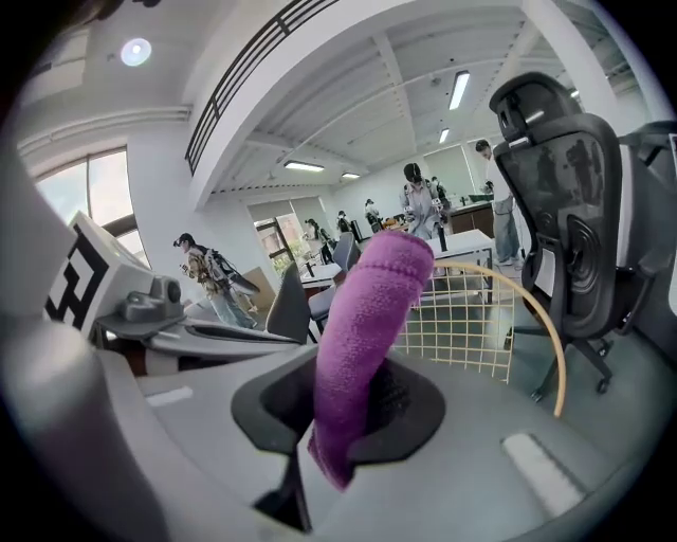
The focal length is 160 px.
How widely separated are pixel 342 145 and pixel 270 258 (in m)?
3.297

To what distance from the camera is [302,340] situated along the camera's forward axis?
0.749 metres

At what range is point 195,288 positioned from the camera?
7.717 ft

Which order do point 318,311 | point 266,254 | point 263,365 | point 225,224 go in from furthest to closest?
point 266,254 → point 225,224 → point 318,311 → point 263,365

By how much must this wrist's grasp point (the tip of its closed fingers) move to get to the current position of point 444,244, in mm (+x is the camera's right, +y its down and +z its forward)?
(723, -219, 884)

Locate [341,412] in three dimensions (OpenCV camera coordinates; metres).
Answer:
(0.000, 0.077, 0.068)

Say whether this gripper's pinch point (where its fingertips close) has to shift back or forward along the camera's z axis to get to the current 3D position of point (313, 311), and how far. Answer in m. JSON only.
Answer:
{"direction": "forward", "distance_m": 0.928}

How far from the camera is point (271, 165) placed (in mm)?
2895

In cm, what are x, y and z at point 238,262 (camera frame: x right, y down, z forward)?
(-228.5, -13.0, 318.4)

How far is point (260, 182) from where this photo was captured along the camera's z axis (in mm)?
3532

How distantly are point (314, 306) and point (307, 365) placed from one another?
3.480 ft

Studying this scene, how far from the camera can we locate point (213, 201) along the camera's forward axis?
2.788 metres

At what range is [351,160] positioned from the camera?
4.101m

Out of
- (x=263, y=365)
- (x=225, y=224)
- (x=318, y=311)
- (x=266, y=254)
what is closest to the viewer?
(x=263, y=365)

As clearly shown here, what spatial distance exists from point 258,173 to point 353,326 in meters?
4.040

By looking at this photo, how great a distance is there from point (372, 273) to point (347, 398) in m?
0.066

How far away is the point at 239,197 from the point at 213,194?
66.0cm

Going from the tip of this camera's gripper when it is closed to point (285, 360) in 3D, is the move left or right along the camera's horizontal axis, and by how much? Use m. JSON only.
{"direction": "left", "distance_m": 0.022}

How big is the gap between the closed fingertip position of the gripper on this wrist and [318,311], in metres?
0.944

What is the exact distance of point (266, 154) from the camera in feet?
7.760

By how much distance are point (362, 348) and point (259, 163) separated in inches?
144.47

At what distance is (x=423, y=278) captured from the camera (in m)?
0.076

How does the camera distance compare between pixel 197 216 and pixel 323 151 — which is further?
pixel 323 151

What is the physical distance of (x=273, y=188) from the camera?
4205 mm

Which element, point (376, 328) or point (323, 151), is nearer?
point (376, 328)

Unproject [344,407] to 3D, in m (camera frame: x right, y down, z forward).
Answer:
(0.001, 0.074, 0.069)
